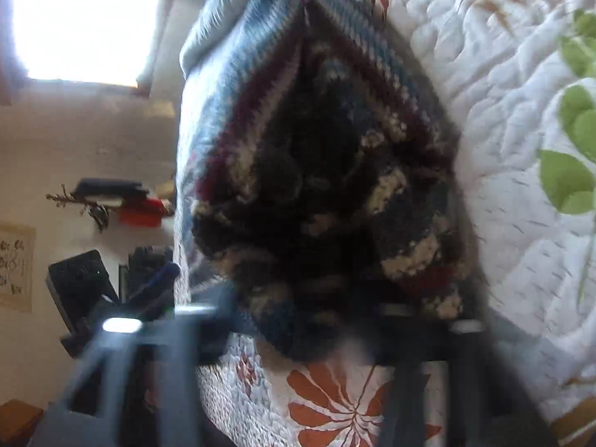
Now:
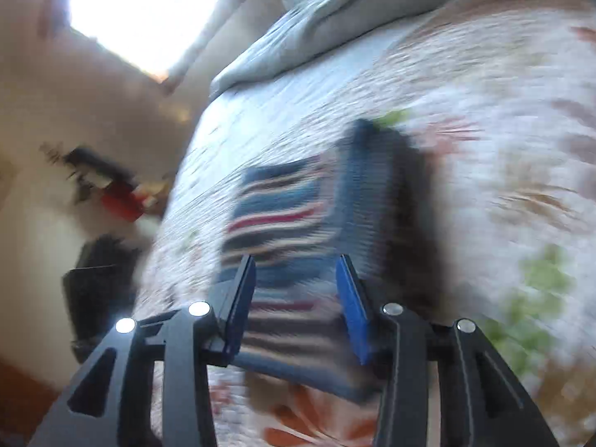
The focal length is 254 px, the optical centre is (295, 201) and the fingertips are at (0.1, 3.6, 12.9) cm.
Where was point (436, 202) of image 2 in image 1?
[401, 28]
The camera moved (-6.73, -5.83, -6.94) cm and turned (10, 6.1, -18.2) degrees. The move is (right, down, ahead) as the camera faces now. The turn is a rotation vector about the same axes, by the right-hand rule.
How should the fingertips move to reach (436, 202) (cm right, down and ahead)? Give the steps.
Same point in image 1: (401, 28)
Lens distortion: too large to triangulate
Estimated depth ≈ 21.2 cm
Right of the camera ≈ 13.2 cm
Down from the camera ≈ 0.1 cm
Offset = (right, down, depth) - fingertips = (13.2, 0.1, 21.2) - (0.1, 3.6, 12.9) = (13.1, -3.5, 8.3) cm
Between the fingers? no
